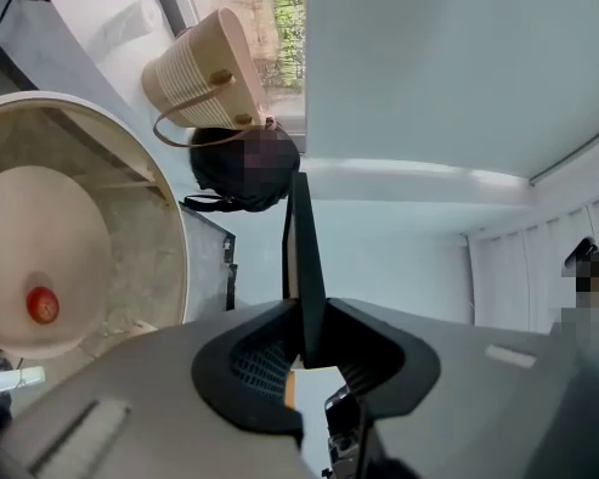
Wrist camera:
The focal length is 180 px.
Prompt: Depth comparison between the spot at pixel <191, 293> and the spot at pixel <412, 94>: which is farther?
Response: The spot at pixel <191, 293>.

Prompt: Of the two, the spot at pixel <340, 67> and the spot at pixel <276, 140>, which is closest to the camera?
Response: The spot at pixel <340, 67>.

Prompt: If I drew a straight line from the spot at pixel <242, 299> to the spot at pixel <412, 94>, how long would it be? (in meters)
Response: Around 1.984 m.

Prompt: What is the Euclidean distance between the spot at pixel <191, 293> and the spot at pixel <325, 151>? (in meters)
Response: Around 1.274 m.

